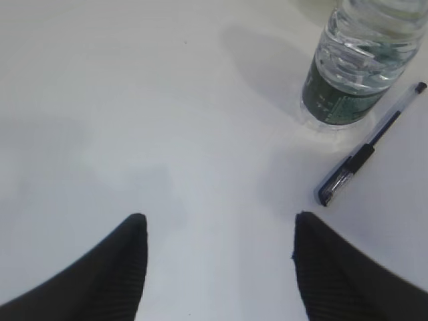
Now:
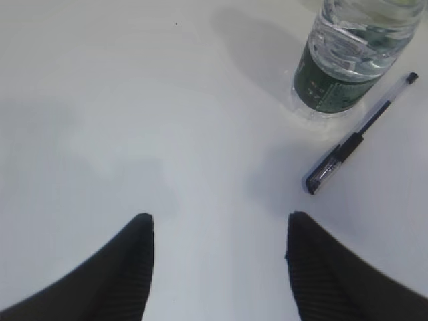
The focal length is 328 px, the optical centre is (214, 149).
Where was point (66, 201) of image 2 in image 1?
[81, 218]
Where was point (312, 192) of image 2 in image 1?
[325, 204]
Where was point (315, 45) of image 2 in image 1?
[321, 60]
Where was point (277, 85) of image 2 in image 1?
[285, 98]
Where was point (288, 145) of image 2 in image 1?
[299, 157]
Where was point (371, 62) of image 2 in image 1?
[379, 75]
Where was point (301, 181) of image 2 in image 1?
[312, 193]
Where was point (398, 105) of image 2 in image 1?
[409, 116]
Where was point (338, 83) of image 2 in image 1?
[346, 97]
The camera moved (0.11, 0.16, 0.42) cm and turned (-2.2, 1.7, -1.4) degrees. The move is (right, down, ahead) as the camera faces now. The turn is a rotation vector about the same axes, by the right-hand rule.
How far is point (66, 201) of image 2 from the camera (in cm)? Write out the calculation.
Same point in image 1: (81, 218)
Lens distortion: small
Corrected for the turn = (81, 218) rotated by (2.2, -1.7, 1.4) degrees = (69, 202)
Parallax in x = 69 − 66 = 3 px, too small to triangulate
Depth by eye ≈ 29.3 cm
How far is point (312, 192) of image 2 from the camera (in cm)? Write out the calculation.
Same point in image 1: (325, 204)
Lens distortion: small
Corrected for the turn = (325, 204) rotated by (2.2, -1.7, 1.4) degrees = (312, 193)
Parallax in y = 193 − 192 = 1 px, too small to triangulate
Depth by eye ≈ 28.3 cm
